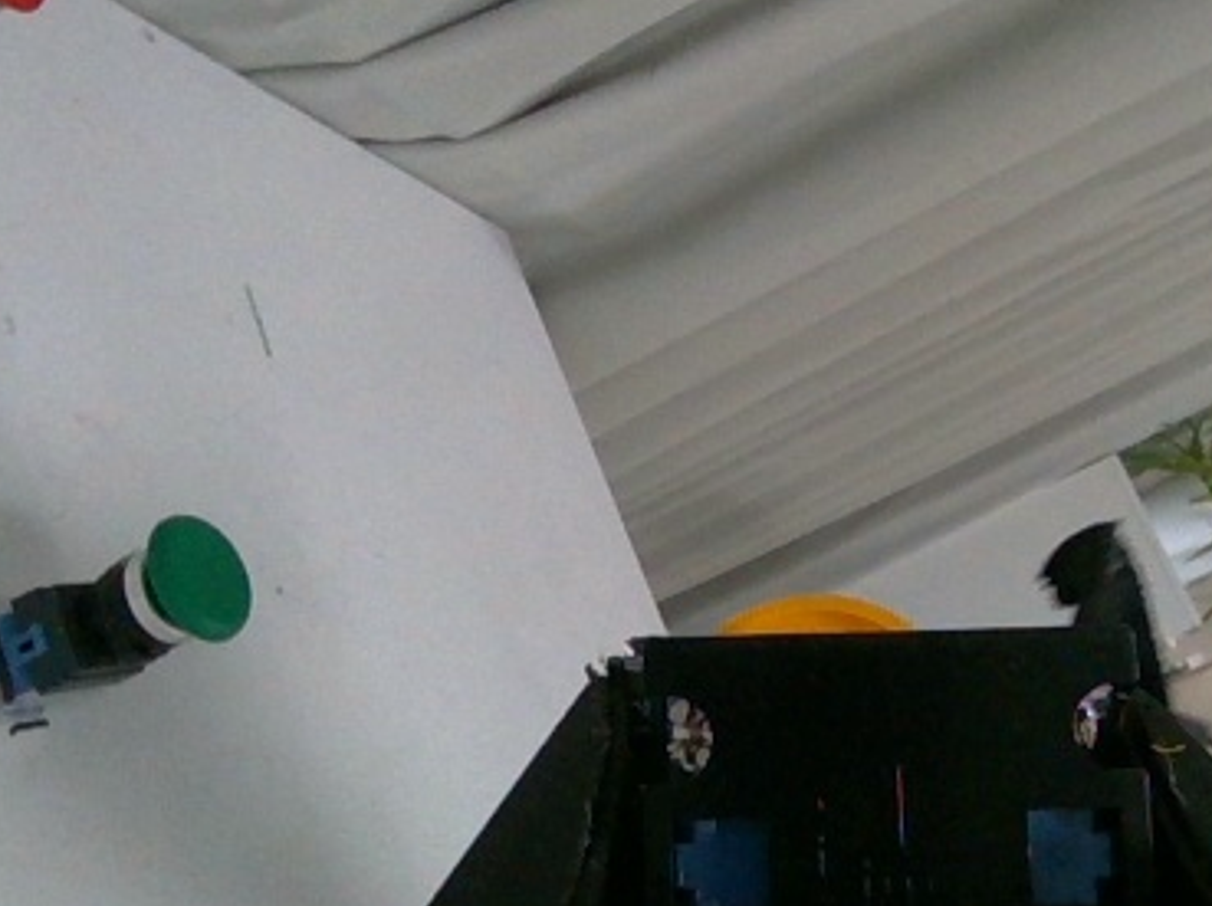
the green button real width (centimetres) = 3.3
